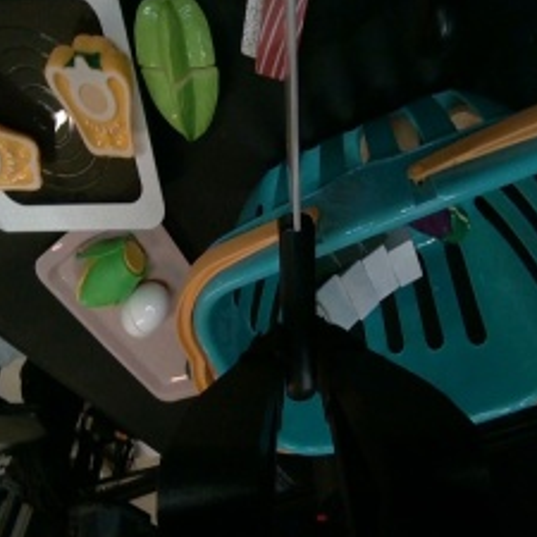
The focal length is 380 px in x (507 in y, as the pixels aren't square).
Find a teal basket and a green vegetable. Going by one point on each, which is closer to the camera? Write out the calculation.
Teal basket: pixel (464, 278), depth ≈ 33.7 cm
Green vegetable: pixel (175, 58), depth ≈ 23.6 cm
Compare the depths: 23.6 < 33.7
Closer: green vegetable
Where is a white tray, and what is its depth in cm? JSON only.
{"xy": [46, 115], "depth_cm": 26.7}
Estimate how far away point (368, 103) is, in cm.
29.3
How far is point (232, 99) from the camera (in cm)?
29.2
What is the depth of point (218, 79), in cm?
25.7
